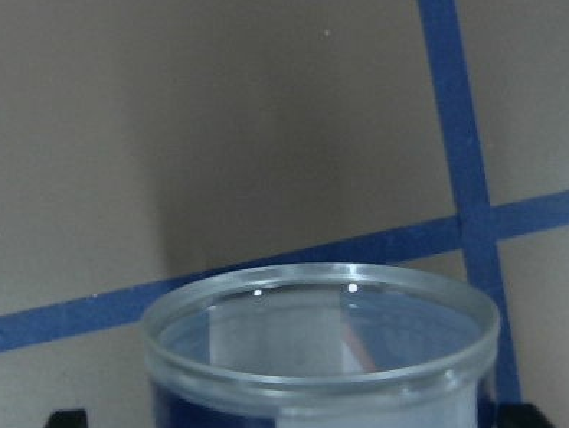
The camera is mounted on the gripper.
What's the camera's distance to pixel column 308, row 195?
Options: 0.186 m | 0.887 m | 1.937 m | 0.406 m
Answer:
0.186 m
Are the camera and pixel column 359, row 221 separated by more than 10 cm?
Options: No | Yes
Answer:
Yes
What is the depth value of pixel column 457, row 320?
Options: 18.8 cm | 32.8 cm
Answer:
18.8 cm
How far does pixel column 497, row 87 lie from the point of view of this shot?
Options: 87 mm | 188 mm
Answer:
188 mm
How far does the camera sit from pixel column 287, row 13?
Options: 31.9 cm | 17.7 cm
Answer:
17.7 cm
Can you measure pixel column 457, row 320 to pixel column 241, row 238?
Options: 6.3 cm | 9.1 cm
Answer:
6.3 cm
